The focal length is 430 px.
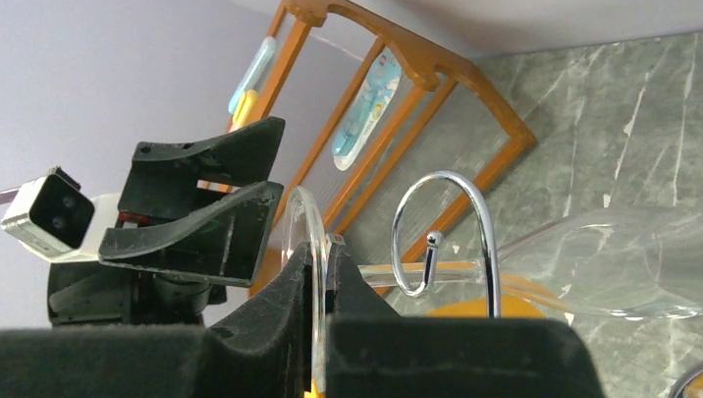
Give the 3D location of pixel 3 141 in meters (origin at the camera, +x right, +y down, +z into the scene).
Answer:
(-0.505, -0.084, 0.603)

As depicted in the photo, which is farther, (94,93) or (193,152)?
(94,93)

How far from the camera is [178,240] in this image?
25.5cm

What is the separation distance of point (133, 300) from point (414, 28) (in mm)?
486

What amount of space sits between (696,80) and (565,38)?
0.147 m

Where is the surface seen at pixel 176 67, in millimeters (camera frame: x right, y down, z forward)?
(-287, -215, 688)

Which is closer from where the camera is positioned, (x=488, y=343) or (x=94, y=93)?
(x=488, y=343)

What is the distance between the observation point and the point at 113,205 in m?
0.307

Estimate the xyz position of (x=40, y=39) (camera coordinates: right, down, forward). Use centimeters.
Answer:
(-44.8, -22.9, 59.9)

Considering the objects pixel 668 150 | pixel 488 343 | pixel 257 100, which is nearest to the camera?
pixel 488 343

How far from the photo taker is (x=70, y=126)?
63.6 cm

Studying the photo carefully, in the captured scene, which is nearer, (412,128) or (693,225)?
(693,225)

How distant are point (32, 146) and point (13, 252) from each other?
0.166 meters

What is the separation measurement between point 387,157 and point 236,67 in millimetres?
304

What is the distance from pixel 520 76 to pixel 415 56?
152 mm

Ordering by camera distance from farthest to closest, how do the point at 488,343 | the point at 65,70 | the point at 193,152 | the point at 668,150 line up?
the point at 65,70 → the point at 668,150 → the point at 193,152 → the point at 488,343

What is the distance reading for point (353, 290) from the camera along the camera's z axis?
98 mm

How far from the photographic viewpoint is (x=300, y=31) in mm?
419

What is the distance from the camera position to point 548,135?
493mm

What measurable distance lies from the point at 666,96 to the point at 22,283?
0.877 m

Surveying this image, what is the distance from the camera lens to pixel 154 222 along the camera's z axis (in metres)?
0.299

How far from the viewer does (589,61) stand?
0.468 meters

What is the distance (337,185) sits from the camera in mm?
583
